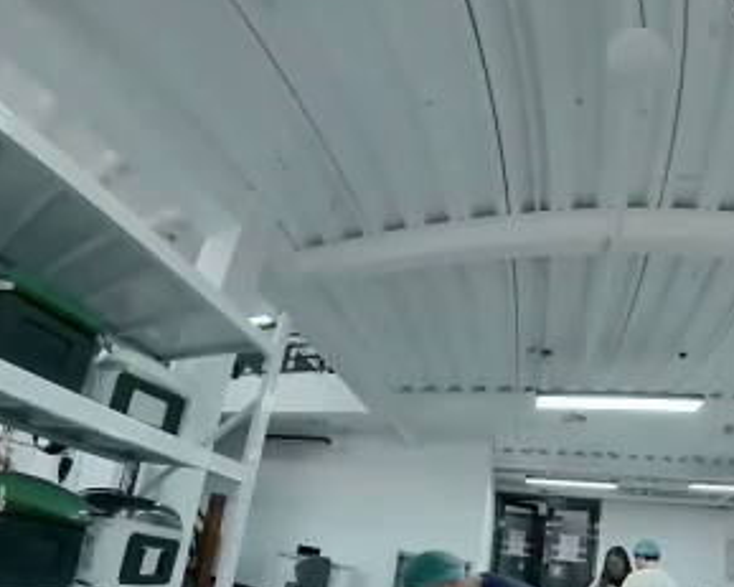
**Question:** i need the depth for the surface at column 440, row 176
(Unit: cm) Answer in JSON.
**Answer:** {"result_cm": 194.2}

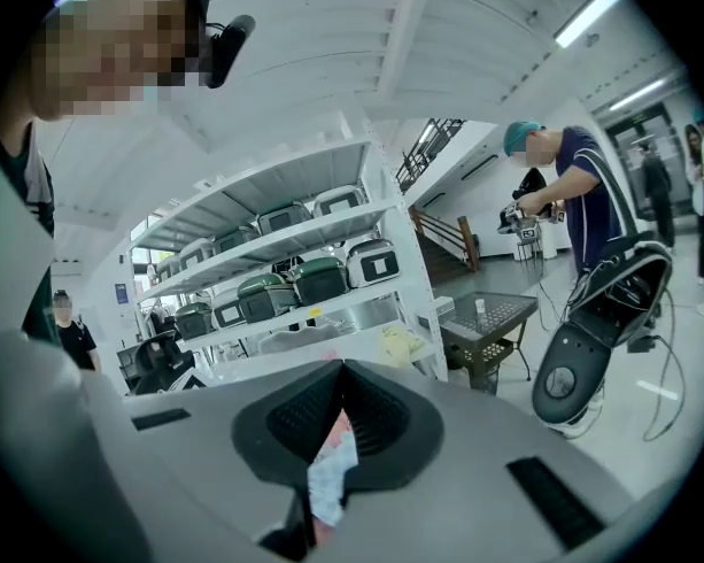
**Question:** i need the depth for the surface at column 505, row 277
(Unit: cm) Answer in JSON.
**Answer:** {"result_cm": 265.5}

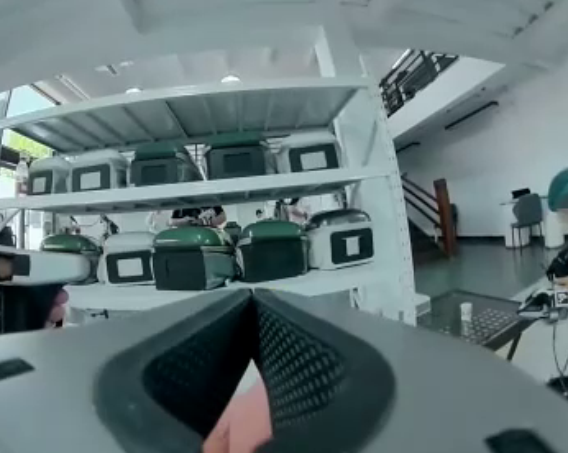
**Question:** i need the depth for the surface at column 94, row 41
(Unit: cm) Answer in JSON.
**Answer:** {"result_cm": 126.4}

